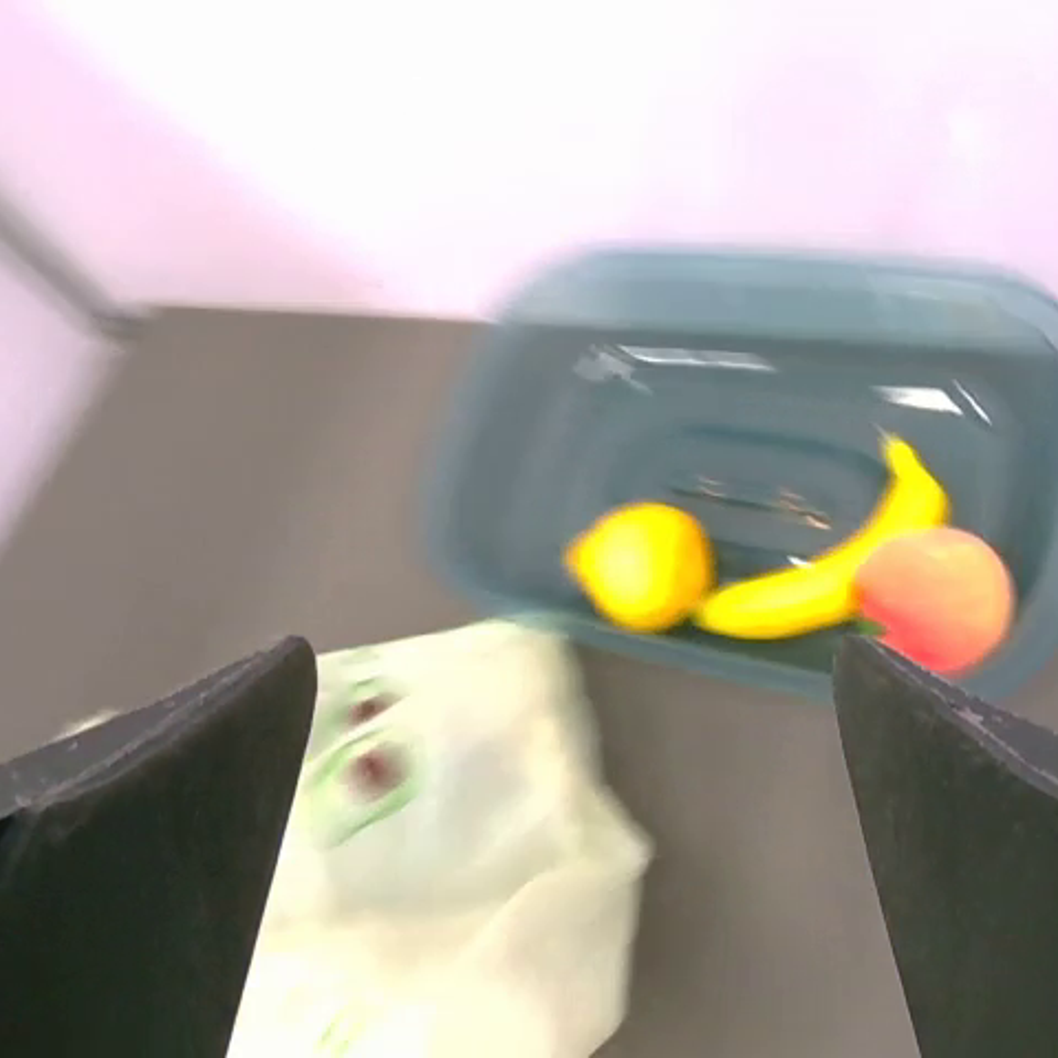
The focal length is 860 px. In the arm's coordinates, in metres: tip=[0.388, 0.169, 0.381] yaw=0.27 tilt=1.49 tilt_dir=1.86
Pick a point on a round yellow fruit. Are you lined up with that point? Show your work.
Round yellow fruit: pixel (642, 563)
Spot straight below the gripper: (771, 971)
Gap right in the picture ≈ -0.042 m
Gap up in the picture ≈ 0.202 m
Picture right, in the arm's axes = (cos(yaw), sin(yaw)) = (cos(0.27), sin(0.27)) = (0.964, 0.267)
Picture up, in the arm's axes = (-sin(yaw), cos(yaw)) = (-0.267, 0.964)
Move = gap right × picture right + gap up × picture up = -0.042 × (0.964, 0.267) + 0.202 × (-0.267, 0.964) = (-0.094, 0.184) m
Target = tip + move = (0.388, 0.169) + (-0.094, 0.184) = (0.294, 0.353) m
Length of the move = √((-0.094)² + 0.184²) = 0.207 m
Lined up (within 0.02 m)? 0.207 ≥ 0.02, so no
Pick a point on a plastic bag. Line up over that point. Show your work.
Plastic bag: pixel (455, 902)
Spot straight below the gripper: (771, 971)
Gap right in the picture ≈ -0.126 m
Gap up in the picture ≈ 0.017 m
Picture right, in the arm's axes = (cos(yaw), sin(yaw)) = (cos(0.27), sin(0.27)) = (0.964, 0.267)
Picture up, in the arm's axes = (-sin(yaw), cos(yaw)) = (-0.267, 0.964)
Move = gap right × picture right + gap up × picture up = -0.126 × (0.964, 0.267) + 0.017 × (-0.267, 0.964) = (-0.126, -0.017) m
Target = tip + move = (0.388, 0.169) + (-0.126, -0.017) = (0.262, 0.152) m
Length of the move = √((-0.126)² + (-0.017)²) = 0.127 m
Lined up before moving (within 0.02 m)? 0.127 ≥ 0.02, so no
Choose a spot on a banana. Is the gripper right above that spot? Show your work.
Banana: pixel (799, 600)
Spot straight below the gripper: (771, 971)
Gap right in the picture ≈ 0.042 m
Gap up in the picture ≈ 0.180 m
Picture right, in the arm's axes = (cos(yaw), sin(yaw)) = (cos(0.27), sin(0.27)) = (0.964, 0.267)
Picture up, in the arm's axes = (-sin(yaw), cos(yaw)) = (-0.267, 0.964)
Move = gap right × picture right + gap up × picture up = 0.042 × (0.964, 0.267) + 0.180 × (-0.267, 0.964) = (-0.008, 0.185) m
Target = tip + move = (0.388, 0.169) + (-0.008, 0.185) = (0.380, 0.354) m
Length of the move = √((-0.008)² + 0.185²) = 0.185 m
Lined up (within 0.02 m)? 0.185 ≥ 0.02, so no
